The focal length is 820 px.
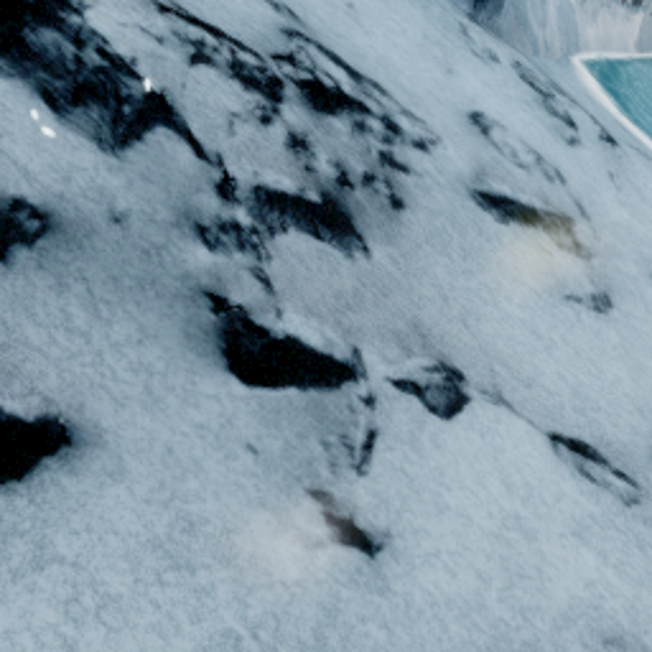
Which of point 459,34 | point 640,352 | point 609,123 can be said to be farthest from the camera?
point 609,123

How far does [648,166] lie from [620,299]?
4.53 m

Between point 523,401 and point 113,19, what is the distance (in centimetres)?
330

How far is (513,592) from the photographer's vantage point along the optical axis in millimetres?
3933

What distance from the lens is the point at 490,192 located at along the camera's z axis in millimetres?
6908

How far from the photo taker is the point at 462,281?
19.0 feet

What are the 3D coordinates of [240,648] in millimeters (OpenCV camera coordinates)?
(-313, 1248, 3138)

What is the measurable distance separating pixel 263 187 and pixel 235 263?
68 cm

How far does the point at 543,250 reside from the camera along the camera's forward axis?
22.4 feet

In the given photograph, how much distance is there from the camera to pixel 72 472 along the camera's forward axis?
130 inches

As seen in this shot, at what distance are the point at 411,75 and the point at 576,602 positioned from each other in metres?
5.40

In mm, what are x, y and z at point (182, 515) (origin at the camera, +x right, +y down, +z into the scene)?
(-569, 788, 3410)

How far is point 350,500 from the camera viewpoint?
3834mm

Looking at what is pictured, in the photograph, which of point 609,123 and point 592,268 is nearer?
point 592,268

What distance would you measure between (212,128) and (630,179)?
6.64m

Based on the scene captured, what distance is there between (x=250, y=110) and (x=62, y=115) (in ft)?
4.10

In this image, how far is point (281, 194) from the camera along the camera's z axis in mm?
4907

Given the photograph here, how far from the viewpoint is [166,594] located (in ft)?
10.4

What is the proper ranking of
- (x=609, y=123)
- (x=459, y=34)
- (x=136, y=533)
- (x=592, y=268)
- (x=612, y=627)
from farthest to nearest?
(x=609, y=123), (x=459, y=34), (x=592, y=268), (x=612, y=627), (x=136, y=533)

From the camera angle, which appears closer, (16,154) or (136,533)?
(136,533)

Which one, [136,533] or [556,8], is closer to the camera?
[136,533]

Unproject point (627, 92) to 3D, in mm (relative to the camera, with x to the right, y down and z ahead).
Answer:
(5832, -4436, 15259)

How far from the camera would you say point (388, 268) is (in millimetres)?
5201
